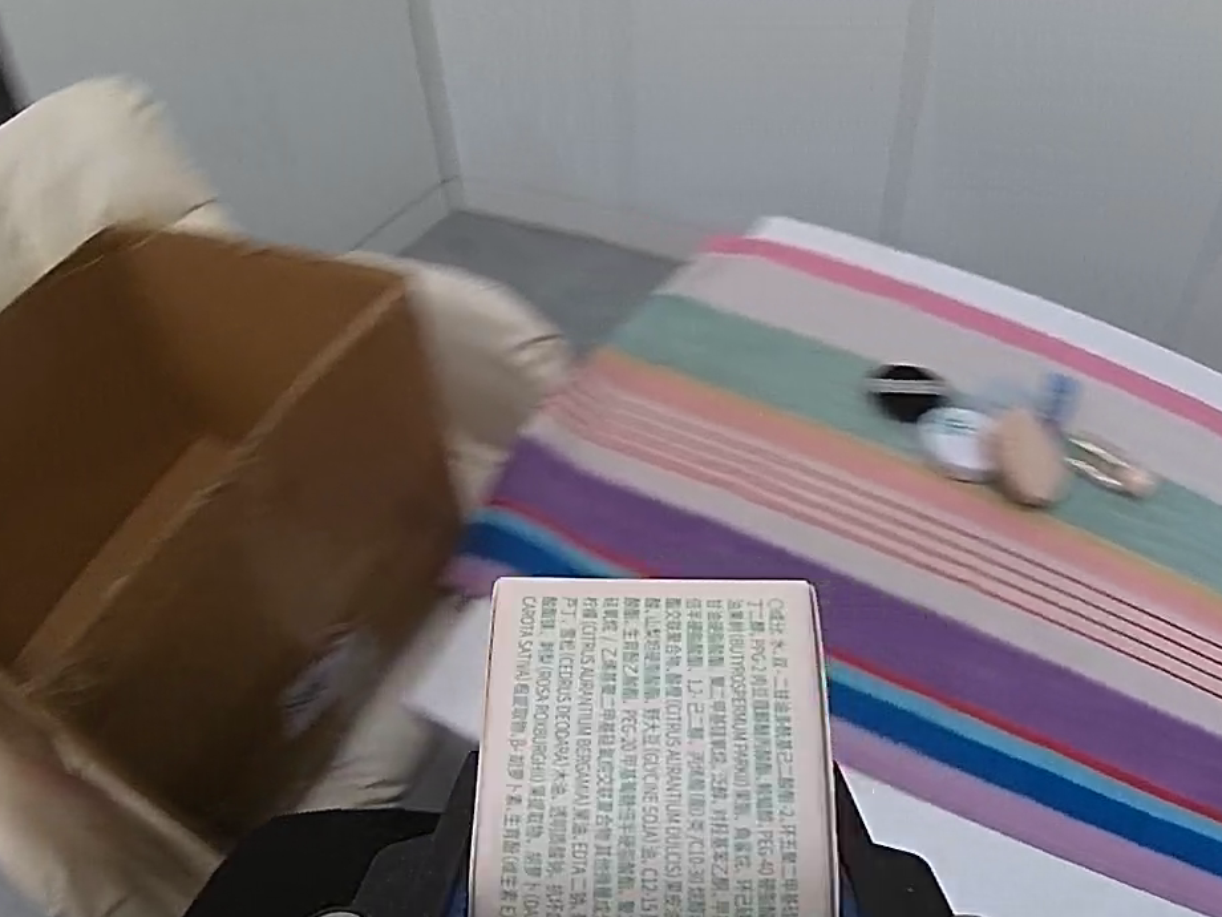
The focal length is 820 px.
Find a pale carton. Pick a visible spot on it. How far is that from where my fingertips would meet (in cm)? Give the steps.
Where the fingertips would meet: pixel (648, 795), depth ≈ 12.9 cm
Pale carton: pixel (652, 779), depth ≈ 9.4 cm
Ahead = object depth − fingertip depth = 9.4 − 12.9 = -3.5 cm
Right of the fingertips ≈ 0.0 cm
Down from the fingertips ≈ -1.2 cm
Distance = √(ahead² + right² + down²) = √((-3.5)² + 0.0² + (-1.2)²) = 3.7 cm
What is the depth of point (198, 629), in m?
0.319
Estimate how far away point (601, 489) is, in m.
0.519
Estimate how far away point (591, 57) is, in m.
1.165
